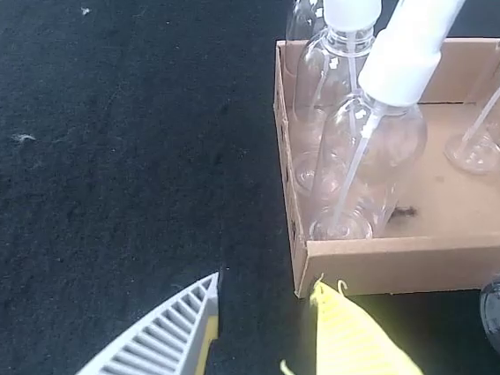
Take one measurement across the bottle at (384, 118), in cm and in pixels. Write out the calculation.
True span ≈ 3.5 cm
Edges: (339, 106), (426, 130)
Span in the image = √((426 - 339)² + (130 - 106)²) = 90 px
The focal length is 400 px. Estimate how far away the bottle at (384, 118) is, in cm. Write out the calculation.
Distance from the camera = focal length × true span / span in the image = 400 × 3.5 / 90 = 15.6 cm
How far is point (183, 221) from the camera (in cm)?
24.1
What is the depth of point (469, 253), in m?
0.176
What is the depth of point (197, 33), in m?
0.343
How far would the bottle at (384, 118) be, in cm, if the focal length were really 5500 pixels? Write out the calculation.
Distance from the camera = focal length × true span / span in the image = 5500 × 3.5 / 90 = 213.9 cm
